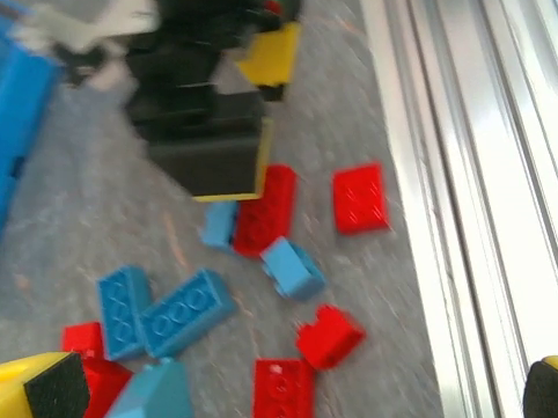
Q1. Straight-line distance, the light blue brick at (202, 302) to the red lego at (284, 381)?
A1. approximately 3.1 in

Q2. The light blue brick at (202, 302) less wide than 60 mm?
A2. yes

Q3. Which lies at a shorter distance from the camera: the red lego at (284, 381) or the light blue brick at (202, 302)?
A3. the red lego

